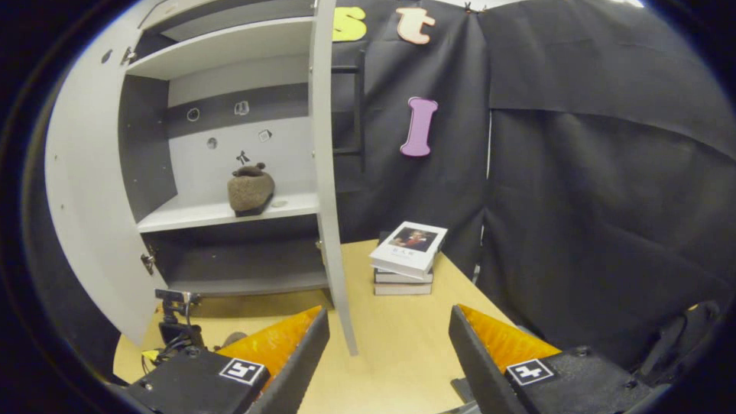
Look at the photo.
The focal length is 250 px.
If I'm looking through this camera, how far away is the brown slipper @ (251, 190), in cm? 41.6
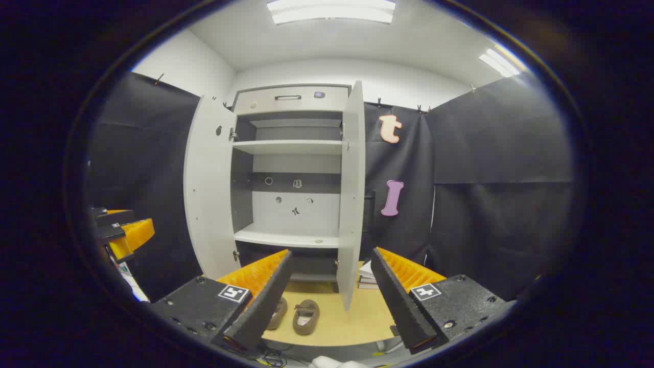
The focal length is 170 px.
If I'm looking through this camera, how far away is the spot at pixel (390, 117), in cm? 115.5
